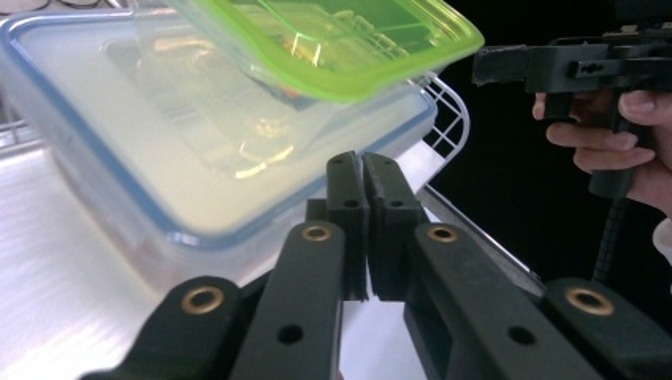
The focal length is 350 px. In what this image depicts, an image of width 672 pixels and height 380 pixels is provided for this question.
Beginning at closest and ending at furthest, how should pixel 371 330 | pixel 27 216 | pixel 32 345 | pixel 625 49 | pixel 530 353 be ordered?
1. pixel 530 353
2. pixel 32 345
3. pixel 27 216
4. pixel 625 49
5. pixel 371 330

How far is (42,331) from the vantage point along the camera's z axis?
129mm

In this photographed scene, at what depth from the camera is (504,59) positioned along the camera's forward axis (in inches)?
8.77

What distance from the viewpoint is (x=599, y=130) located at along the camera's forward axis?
230 mm

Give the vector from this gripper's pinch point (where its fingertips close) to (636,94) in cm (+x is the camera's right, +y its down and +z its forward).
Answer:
(16.5, -5.0, 8.5)

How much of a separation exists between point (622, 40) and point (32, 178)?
0.334m

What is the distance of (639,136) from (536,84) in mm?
95

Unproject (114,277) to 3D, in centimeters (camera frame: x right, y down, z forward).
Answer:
(-9.7, 3.8, 14.9)

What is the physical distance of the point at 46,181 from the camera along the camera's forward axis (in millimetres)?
161

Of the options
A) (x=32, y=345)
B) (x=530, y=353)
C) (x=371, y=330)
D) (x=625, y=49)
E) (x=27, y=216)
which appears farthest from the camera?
(x=371, y=330)

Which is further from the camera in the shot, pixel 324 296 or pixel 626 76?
pixel 626 76

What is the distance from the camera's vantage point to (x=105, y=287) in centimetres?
14.6

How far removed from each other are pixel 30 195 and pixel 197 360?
16.2 centimetres

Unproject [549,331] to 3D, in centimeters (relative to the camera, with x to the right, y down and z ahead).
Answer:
(3.1, 2.1, 5.0)

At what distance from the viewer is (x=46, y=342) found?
12.8 centimetres

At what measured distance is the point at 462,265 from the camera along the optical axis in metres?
0.065

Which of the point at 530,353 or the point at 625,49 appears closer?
the point at 530,353

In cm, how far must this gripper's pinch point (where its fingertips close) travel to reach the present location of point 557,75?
14.9

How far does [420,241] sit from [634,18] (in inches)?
10.37

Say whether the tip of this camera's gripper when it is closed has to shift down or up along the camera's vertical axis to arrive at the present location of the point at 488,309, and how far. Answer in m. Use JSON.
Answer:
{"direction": "down", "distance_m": 0.024}

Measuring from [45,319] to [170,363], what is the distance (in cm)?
12.6

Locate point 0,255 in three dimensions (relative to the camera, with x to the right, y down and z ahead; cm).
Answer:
(-13.5, 2.6, 13.7)

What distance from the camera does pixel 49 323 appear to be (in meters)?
0.131

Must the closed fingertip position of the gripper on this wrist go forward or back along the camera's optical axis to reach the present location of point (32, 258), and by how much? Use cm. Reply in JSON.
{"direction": "forward", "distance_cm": 3.3}

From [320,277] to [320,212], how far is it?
0.103 feet

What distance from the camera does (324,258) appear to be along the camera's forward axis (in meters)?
0.067

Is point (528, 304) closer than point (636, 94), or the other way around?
point (528, 304)
